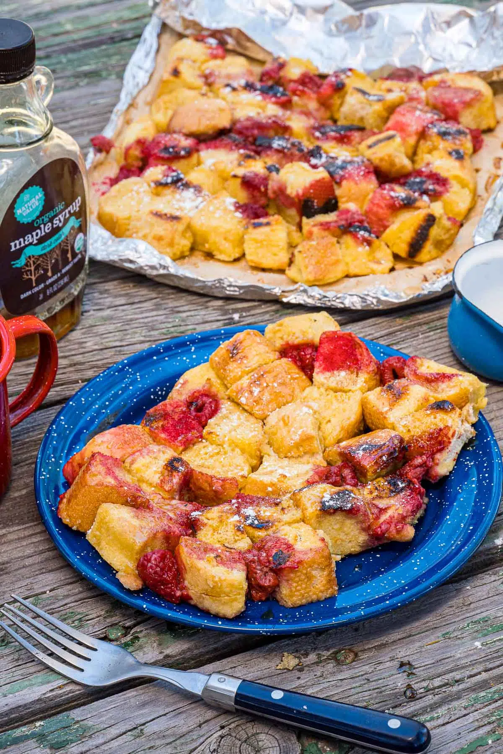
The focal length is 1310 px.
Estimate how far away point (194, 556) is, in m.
0.610
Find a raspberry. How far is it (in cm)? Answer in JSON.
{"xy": [162, 574], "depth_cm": 61.6}
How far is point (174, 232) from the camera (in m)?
0.872
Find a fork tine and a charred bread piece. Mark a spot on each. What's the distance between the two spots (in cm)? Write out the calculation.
Fork tine: at (60, 624), depth ~ 62.6 cm
Charred bread piece: at (132, 537), depth ~ 61.7 cm
Gap in the image plane ~ 5.5 cm
Depth gap = 62.6 - 61.7 = 0.9 cm
Distance = sqrt(gap in the image plane**2 + depth gap**2) = sqrt(5.5**2 + 0.9**2) = 5.6 cm
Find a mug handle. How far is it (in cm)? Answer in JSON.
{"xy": [40, 369], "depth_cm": 71.2}
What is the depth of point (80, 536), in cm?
64.9
